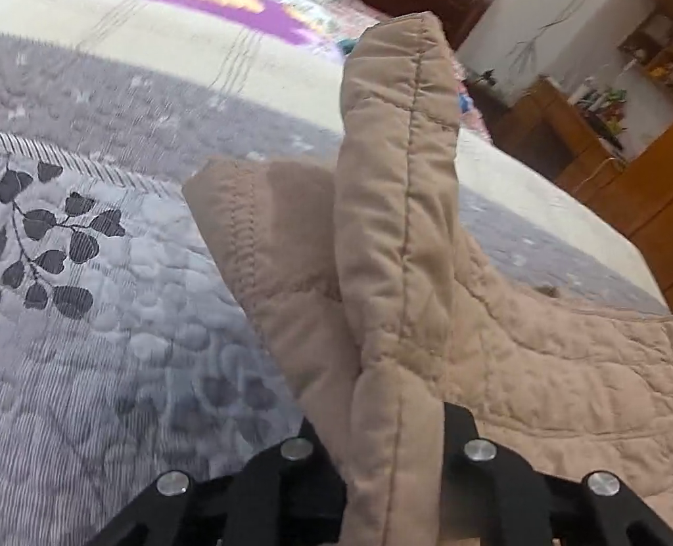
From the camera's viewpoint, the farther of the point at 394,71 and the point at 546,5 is the point at 546,5.
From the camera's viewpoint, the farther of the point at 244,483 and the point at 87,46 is the point at 87,46.
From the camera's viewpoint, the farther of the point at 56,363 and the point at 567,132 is the point at 567,132.
